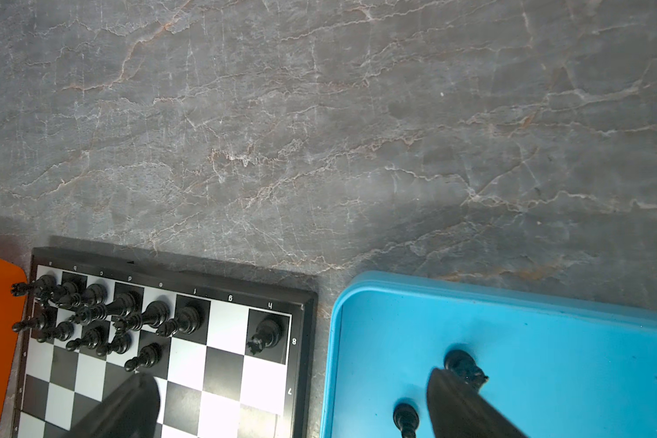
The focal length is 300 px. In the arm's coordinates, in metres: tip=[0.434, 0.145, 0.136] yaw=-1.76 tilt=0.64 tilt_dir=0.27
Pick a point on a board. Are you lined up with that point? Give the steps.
Board: at (231, 419)
Where the gripper would land if lowered vertically: (327, 330)
Gap right in the image: about -0.079 m
Gap up in the image: about -0.074 m
Image right, in the arm's axes = (cos(yaw), sin(yaw)) = (cos(-1.76), sin(-1.76)) = (-0.188, -0.982)
Image up, in the arm's axes = (-sin(yaw), cos(yaw)) = (0.982, -0.188)
Move = gap right * image right + gap up * image up = -0.079 * (-0.188, -0.982) + (-0.074) * (0.982, -0.188) = (-0.058, 0.091) m
New position = tip + move = (0.434, 0.145) + (-0.058, 0.091) = (0.376, 0.236) m
Distance to move = sqrt((-0.058)^2 + 0.091^2) = 0.108 m
Lined up (within 0.02 m)? 0.108 >= 0.02, so no
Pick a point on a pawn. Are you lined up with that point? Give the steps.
Pawn: at (149, 355)
Where the gripper would land if lowered vertically: (327, 330)
Gap right in the image: about -0.147 m
Gap up in the image: about -0.036 m
Image right, in the arm's axes = (cos(yaw), sin(yaw)) = (cos(-1.76), sin(-1.76)) = (-0.188, -0.982)
Image up, in the arm's axes = (-sin(yaw), cos(yaw)) = (0.982, -0.188)
Move = gap right * image right + gap up * image up = -0.147 * (-0.188, -0.982) + (-0.036) * (0.982, -0.188) = (-0.008, 0.151) m
New position = tip + move = (0.434, 0.145) + (-0.008, 0.151) = (0.426, 0.296) m
Distance to move = sqrt((-0.008)^2 + 0.151^2) = 0.151 m
Lined up (within 0.02 m)? 0.151 >= 0.02, so no
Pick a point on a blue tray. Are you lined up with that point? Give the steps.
Blue tray: at (607, 380)
Where the gripper would land if lowered vertically: (327, 330)
Gap right in the image: about 0.145 m
Gap up in the image: about -0.029 m
Image right, in the arm's axes = (cos(yaw), sin(yaw)) = (cos(-1.76), sin(-1.76)) = (-0.188, -0.982)
Image up, in the arm's axes = (-sin(yaw), cos(yaw)) = (0.982, -0.188)
Move = gap right * image right + gap up * image up = 0.145 * (-0.188, -0.982) + (-0.029) * (0.982, -0.188) = (-0.056, -0.137) m
New position = tip + move = (0.434, 0.145) + (-0.056, -0.137) = (0.378, 0.008) m
Distance to move = sqrt((-0.056)^2 + (-0.137)^2) = 0.148 m
Lined up (within 0.02 m)? 0.148 >= 0.02, so no
